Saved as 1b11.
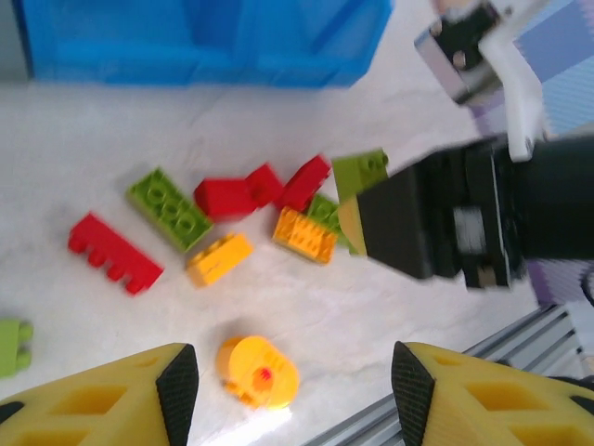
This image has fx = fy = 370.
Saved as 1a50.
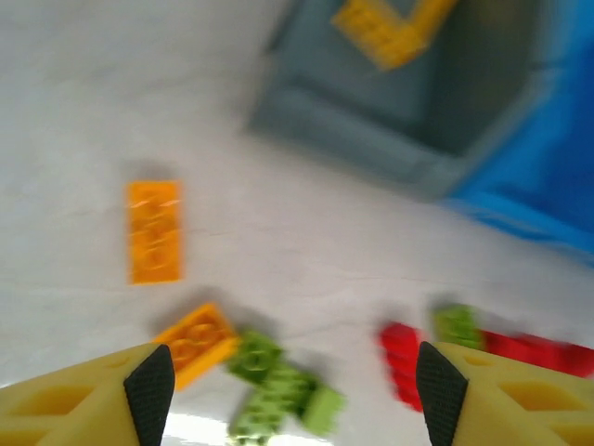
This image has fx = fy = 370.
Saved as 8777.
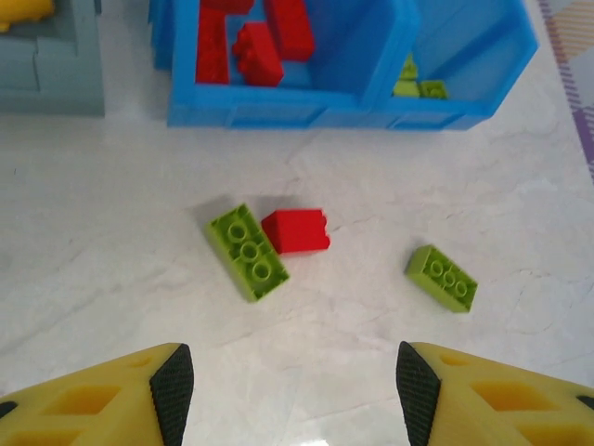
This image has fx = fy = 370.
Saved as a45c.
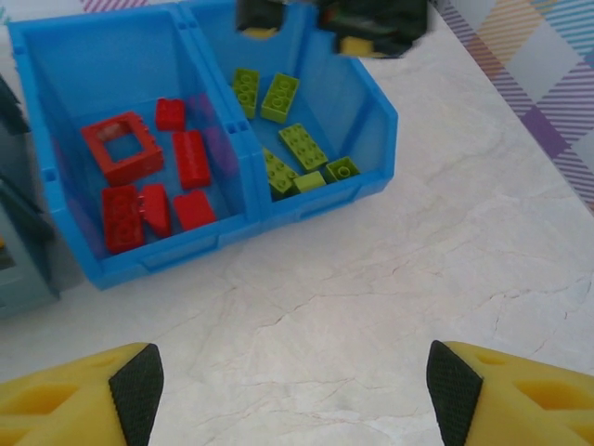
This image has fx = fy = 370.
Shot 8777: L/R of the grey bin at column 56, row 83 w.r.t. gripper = left
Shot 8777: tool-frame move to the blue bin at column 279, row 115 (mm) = left by 9, then up by 25, then forward by 216
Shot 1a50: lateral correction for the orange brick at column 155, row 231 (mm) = left by 85
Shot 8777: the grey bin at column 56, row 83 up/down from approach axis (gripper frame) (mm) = up by 55
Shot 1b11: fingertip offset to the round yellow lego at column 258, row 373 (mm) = left by 25, then down by 148, then forward by 128
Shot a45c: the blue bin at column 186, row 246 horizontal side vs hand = left
